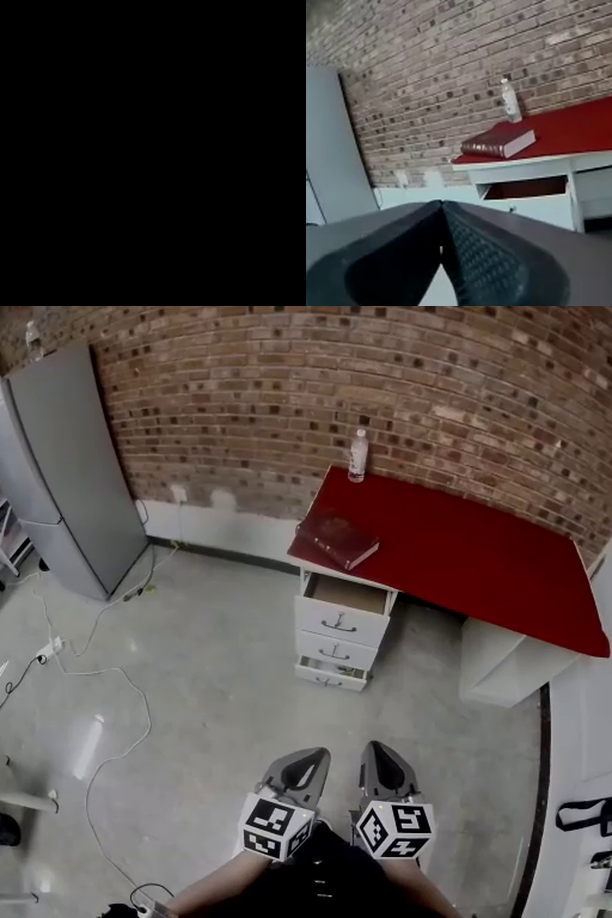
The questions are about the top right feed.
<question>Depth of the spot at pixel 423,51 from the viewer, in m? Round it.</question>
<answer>1.3 metres.</answer>
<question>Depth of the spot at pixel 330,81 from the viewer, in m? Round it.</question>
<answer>1.6 metres.</answer>
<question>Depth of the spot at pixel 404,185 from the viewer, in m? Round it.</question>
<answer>1.8 metres.</answer>
